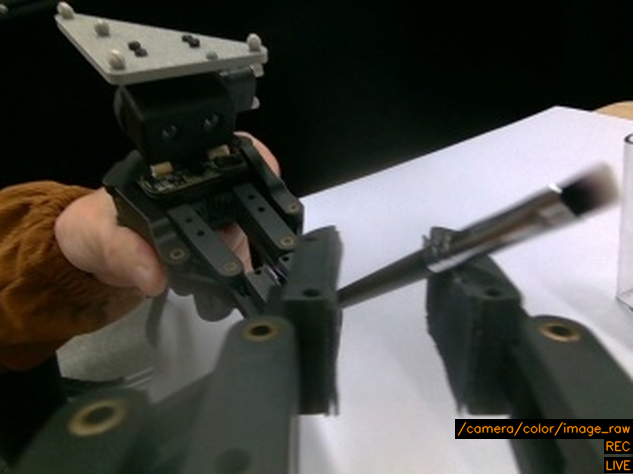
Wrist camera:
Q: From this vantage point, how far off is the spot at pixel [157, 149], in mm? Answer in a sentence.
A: The camera's distance to the spot at pixel [157, 149] comes out to 189 millimeters.
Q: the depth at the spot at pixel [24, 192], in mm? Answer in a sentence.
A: The spot at pixel [24, 192] lies at roughly 278 millimeters from the camera.
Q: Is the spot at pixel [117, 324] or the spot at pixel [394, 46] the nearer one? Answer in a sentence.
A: Between the spot at pixel [117, 324] and the spot at pixel [394, 46], the one more in the foreground is the spot at pixel [394, 46].
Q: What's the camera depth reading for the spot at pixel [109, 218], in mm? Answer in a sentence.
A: The range from the camera to the spot at pixel [109, 218] is 221 millimeters.
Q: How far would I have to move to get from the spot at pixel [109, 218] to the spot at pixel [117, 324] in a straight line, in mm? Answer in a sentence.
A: distance from the spot at pixel [109, 218] to the spot at pixel [117, 324] is roughly 1641 millimeters
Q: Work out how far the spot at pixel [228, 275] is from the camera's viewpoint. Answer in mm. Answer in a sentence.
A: The spot at pixel [228, 275] appears at a camera distance of 167 millimeters.
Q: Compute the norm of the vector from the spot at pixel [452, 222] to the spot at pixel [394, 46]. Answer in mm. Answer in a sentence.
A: The actual distance between the spot at pixel [452, 222] and the spot at pixel [394, 46] is close to 520 millimeters.
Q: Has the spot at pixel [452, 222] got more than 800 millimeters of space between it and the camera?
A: No.
